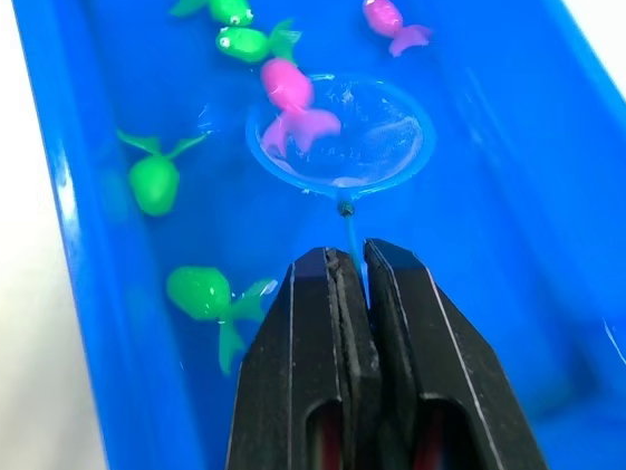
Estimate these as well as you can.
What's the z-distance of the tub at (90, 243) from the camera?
10.8 centimeters
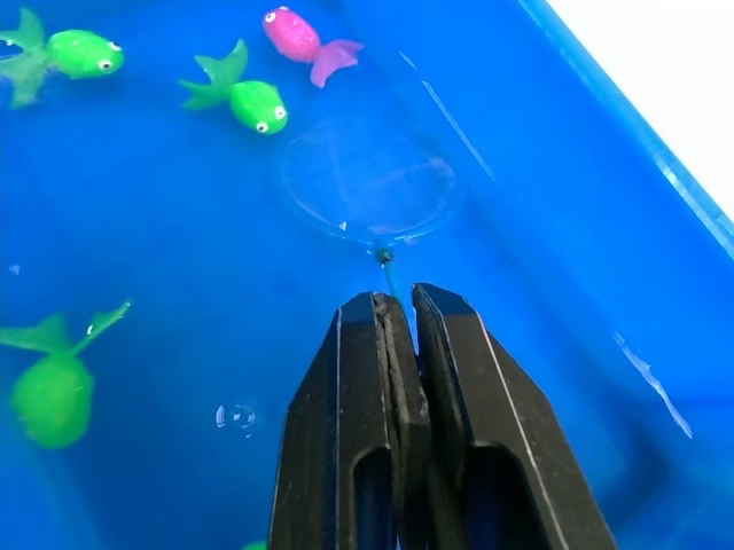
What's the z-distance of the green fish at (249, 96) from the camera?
15.9 centimeters
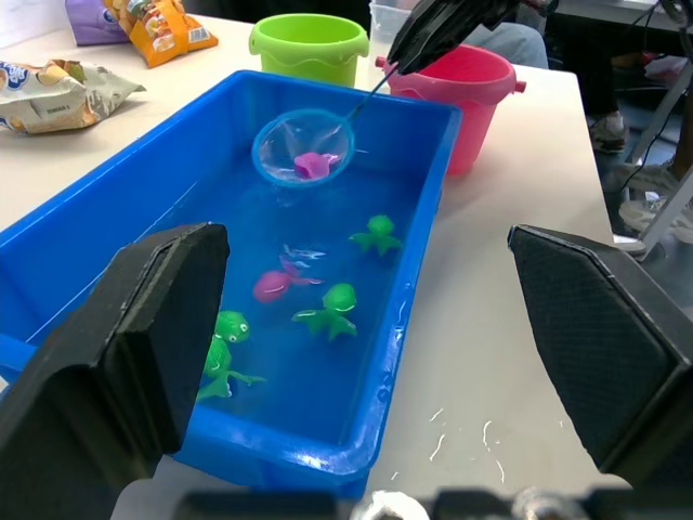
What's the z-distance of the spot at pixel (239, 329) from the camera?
22.4 centimeters
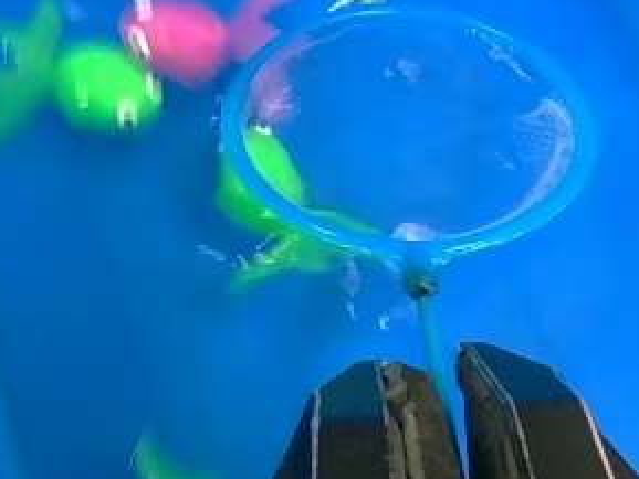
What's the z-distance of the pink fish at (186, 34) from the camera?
19.2 centimeters
